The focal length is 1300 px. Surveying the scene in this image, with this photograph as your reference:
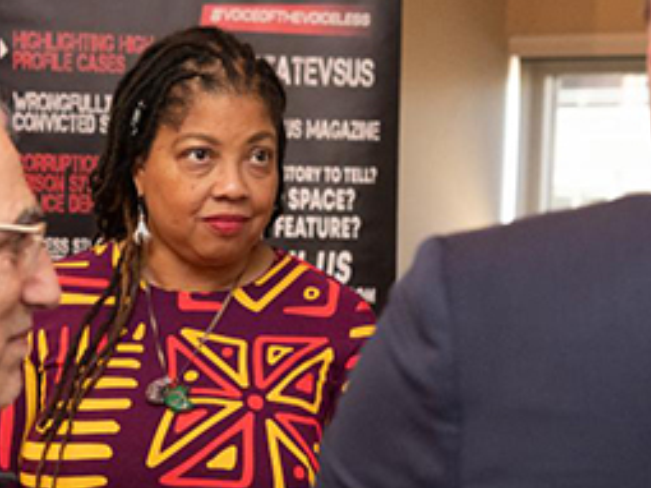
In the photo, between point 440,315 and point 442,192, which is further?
point 442,192

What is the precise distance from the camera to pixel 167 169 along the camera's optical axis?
84.9 inches

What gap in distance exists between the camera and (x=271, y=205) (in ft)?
7.33

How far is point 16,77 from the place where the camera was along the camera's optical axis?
3514 millimetres

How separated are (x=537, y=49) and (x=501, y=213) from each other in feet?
2.56

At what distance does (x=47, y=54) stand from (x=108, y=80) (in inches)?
6.8

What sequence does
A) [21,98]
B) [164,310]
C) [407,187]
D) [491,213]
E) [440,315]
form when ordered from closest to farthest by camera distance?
[440,315] < [164,310] < [21,98] < [407,187] < [491,213]

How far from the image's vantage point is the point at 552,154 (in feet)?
20.3

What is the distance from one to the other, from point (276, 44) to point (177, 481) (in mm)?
1861

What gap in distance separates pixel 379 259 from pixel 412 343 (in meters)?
2.83

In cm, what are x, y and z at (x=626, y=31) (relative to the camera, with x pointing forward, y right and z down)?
(561, 130, -91)

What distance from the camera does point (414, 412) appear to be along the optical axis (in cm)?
80

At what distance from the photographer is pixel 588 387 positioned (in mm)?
783

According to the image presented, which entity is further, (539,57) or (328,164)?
(539,57)

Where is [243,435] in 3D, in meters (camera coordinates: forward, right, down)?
(1.91, -0.12, 0.28)

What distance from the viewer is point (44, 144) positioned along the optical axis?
353 centimetres

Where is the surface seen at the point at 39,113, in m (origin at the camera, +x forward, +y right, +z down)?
(3.52, -0.76, -0.35)

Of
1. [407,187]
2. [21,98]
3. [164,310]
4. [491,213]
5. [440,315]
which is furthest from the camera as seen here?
[491,213]

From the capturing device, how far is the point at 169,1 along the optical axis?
3514 millimetres

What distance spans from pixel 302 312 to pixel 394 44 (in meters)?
1.61

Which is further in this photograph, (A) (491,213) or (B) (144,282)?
(A) (491,213)

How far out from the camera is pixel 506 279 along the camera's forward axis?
2.63 ft

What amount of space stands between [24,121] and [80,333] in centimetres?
168
